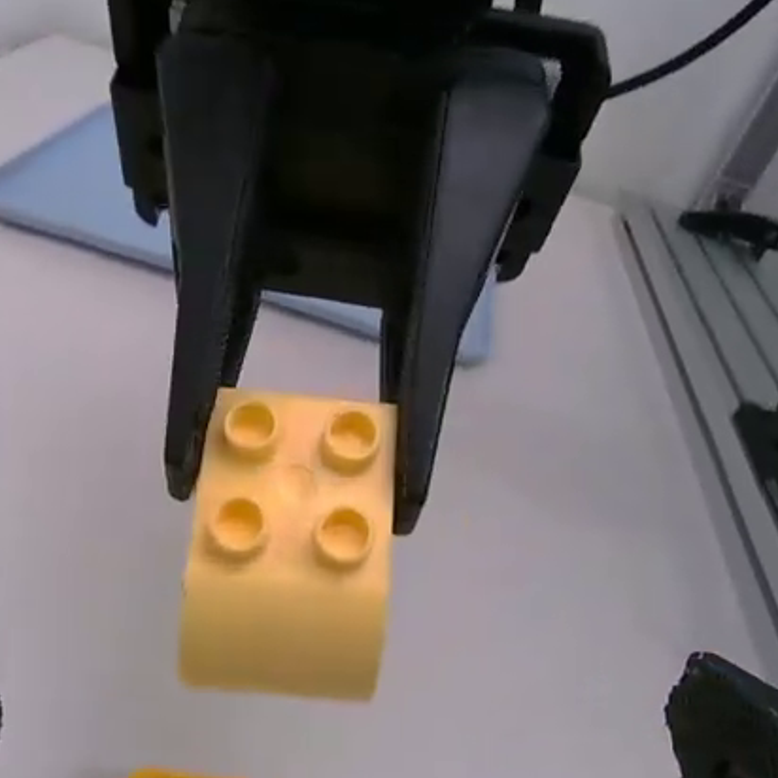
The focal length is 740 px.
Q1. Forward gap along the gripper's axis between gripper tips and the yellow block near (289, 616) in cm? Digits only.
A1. 1.7

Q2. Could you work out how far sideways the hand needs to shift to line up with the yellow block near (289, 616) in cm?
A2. 0.6 left

